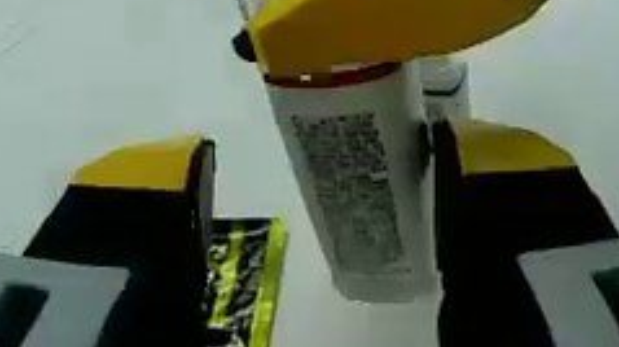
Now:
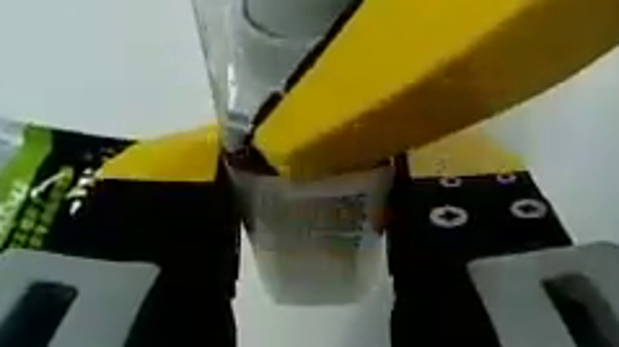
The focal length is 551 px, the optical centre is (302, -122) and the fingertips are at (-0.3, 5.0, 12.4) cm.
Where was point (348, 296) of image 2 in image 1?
[405, 293]
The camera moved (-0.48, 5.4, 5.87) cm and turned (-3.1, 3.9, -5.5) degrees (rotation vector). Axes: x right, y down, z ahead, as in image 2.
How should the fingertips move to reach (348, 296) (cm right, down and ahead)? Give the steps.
In image 1: (405, 293)
Lens distortion: too large to triangulate
Depth by eye ≈ 10.4 cm
Right of the camera ≈ 1.1 cm
Down from the camera ≈ 10.0 cm
Offset = (right, down, depth) - fingertips = (1.1, 10.0, 10.4) - (-0.3, 5.0, 12.4) = (1.4, 5.0, -2.0) cm
If I closed now, would that point be between the fingertips? no
